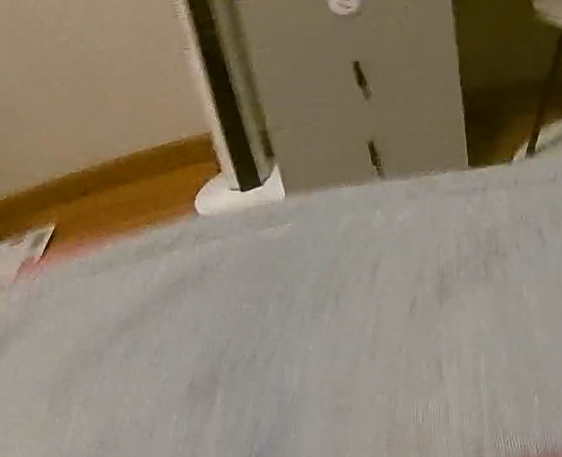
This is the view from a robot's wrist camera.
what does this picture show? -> it's a tilted, slightly blurry view over a pale grey-blue fabric surface, with a greyish cabinet and a white upright thing on a round base behind it.
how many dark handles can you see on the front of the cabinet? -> two
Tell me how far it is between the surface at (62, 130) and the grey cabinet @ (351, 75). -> 96 centimetres
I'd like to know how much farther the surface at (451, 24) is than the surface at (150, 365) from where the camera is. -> 86 centimetres
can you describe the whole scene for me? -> light grey-blue fabric fills the lower part of the view. behind it there's a greyish cabinet with dark handles, next to a white and black upright object on a round white base. a plain wall and a brown wood-look floor show on the left, with something like paper lying on the floor.
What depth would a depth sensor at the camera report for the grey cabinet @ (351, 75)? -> 131 centimetres
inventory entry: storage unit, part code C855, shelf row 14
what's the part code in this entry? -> the part code is C855.
